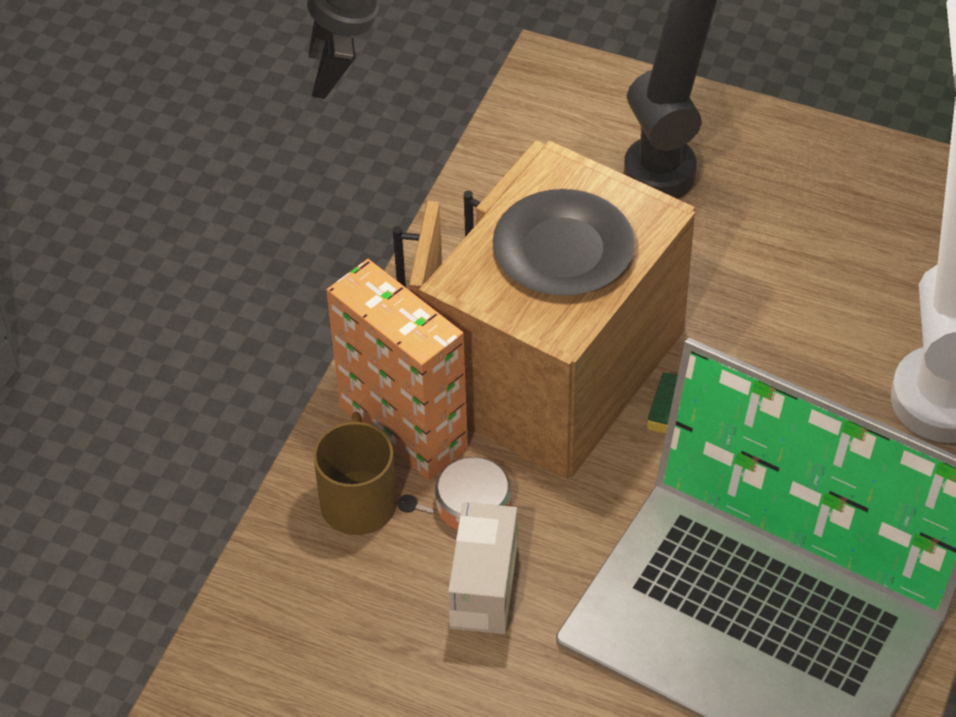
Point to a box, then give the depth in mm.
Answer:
(400,367), 2317 mm

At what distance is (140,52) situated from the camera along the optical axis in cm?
413.6

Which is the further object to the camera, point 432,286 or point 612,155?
point 612,155

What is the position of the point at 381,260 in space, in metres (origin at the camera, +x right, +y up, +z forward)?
(-0.171, 0.172, 3.796)

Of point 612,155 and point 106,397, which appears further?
point 106,397

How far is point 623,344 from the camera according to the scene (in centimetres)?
238.8

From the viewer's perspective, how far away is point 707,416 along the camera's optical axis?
2318 mm

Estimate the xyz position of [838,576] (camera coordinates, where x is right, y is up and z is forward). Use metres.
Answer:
(0.392, -0.237, 2.336)

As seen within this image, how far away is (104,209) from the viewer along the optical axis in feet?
12.74

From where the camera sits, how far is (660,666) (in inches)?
89.42

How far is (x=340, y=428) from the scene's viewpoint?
2.38 metres

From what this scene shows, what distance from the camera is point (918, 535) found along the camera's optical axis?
225.4cm

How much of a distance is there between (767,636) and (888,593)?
0.14 metres

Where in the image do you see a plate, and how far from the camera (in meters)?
[563, 242], 2.373 meters

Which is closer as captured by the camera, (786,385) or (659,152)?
(786,385)

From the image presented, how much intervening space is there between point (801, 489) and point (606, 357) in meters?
0.26

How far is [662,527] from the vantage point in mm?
2379

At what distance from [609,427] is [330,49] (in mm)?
546

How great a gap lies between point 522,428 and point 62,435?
1374 mm
